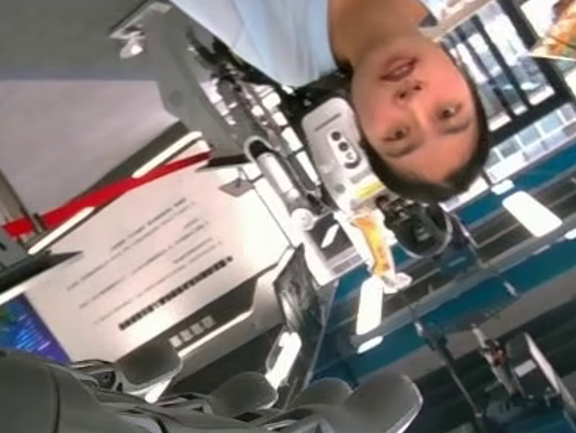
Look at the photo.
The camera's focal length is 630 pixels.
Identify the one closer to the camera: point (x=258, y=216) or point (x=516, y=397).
Point (x=516, y=397)
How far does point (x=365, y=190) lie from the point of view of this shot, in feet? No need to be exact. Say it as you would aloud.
Seven feet
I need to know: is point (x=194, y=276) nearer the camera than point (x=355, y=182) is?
No
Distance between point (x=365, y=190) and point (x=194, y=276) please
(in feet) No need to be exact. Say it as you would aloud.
Fourteen feet
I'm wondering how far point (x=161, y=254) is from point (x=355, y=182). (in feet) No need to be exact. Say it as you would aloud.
Fourteen feet
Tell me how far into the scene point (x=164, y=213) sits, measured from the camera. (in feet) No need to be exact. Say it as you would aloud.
Nineteen feet
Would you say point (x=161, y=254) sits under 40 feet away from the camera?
Yes
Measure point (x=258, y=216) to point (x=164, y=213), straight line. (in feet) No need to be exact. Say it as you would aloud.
Three feet
